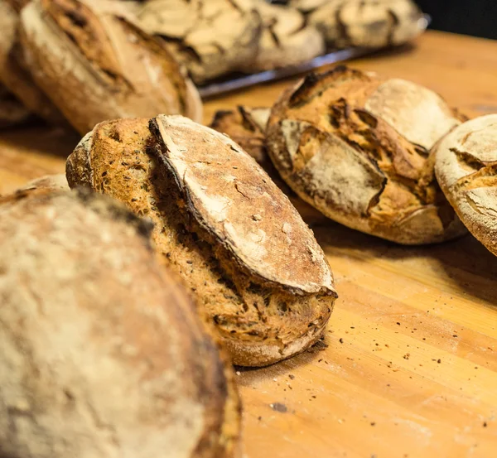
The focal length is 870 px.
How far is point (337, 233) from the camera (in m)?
0.887
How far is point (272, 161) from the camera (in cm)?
85.9
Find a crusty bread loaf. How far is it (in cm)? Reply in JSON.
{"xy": [216, 230], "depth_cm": 64.4}
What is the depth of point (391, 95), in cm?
85.3
